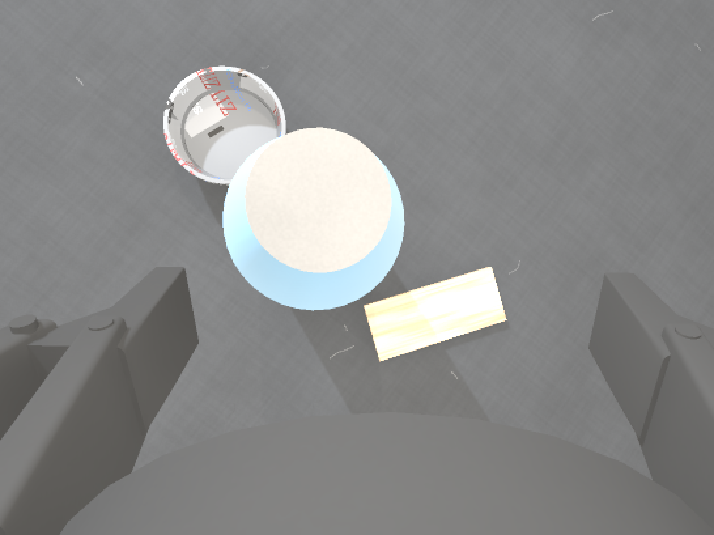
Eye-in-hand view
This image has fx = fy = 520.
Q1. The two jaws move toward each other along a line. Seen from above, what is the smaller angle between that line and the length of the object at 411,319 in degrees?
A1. 17 degrees

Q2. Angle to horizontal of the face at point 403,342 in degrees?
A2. 0 degrees

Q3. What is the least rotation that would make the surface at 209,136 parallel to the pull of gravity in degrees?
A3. 90 degrees

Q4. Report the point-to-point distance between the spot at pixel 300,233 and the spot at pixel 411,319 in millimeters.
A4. 170 millimetres

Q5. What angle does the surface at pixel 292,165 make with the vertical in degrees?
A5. 90 degrees

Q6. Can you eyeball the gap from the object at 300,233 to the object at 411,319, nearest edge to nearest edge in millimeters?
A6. 16 millimetres

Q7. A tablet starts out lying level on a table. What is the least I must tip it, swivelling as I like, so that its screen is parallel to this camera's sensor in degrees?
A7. 5 degrees

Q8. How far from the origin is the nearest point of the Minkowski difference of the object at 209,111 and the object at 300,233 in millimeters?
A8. 10 millimetres

